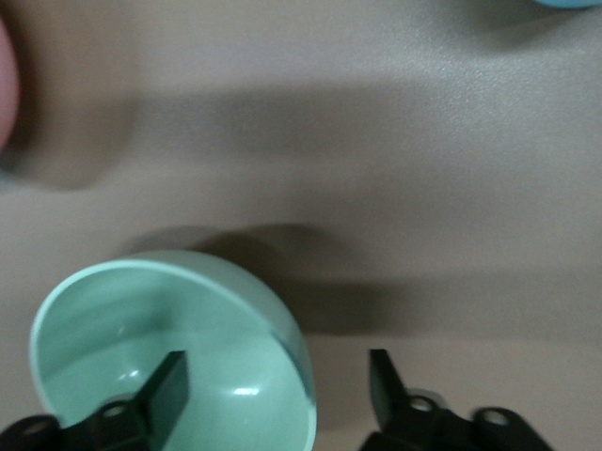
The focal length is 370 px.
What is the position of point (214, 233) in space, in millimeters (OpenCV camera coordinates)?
(-47, 3, 195)

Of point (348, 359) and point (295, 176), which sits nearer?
point (295, 176)

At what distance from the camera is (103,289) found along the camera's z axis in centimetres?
18.7

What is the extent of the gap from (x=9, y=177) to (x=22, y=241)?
0.131 ft

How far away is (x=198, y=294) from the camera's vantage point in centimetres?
20.4

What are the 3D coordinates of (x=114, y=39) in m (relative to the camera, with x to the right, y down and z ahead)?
(-0.090, -0.090, 0.172)

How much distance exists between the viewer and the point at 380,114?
162mm

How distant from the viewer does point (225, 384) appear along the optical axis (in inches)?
8.50

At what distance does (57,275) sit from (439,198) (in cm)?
22.9

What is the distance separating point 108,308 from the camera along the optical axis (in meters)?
0.194

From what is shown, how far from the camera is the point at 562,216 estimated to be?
6.35 inches

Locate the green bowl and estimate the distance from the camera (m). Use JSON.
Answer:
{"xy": [150, 330], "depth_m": 0.212}

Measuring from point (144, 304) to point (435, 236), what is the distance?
0.528 ft

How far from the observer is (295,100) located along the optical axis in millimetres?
166

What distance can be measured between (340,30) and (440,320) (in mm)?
147

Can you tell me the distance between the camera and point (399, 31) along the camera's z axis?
0.150 metres

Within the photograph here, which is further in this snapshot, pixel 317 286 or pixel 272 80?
pixel 317 286

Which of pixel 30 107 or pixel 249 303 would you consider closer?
pixel 249 303
